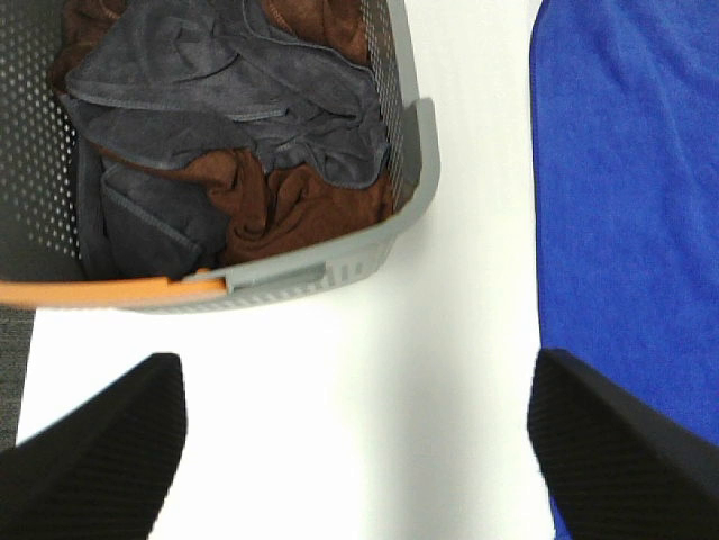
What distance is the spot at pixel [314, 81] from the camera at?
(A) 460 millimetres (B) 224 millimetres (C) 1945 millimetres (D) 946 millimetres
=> A
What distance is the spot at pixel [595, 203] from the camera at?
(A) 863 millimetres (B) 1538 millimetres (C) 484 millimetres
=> C
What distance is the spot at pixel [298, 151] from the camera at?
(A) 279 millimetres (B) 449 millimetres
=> B
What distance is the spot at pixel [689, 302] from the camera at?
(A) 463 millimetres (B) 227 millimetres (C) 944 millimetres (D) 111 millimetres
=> A
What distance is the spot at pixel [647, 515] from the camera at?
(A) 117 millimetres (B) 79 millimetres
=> B
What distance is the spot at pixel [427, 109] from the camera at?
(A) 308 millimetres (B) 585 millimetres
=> A
